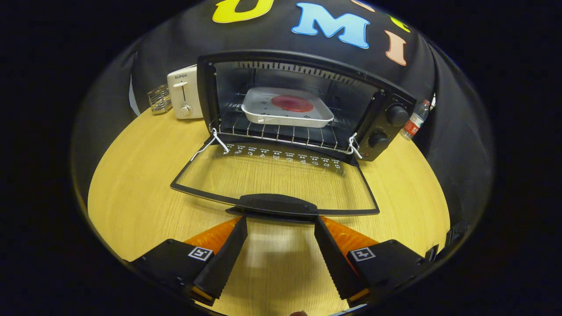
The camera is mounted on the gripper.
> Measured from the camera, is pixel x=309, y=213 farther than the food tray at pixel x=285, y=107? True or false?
False
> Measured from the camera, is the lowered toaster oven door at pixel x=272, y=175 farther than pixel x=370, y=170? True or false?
False
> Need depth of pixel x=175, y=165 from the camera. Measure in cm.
I'd estimate 20.6 centimeters.
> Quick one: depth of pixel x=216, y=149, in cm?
It's roughly 24.0 centimeters from the lens.
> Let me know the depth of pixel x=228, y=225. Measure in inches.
4.8 inches.
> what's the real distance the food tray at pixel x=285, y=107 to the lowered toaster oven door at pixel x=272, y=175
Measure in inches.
About 4.9 inches.
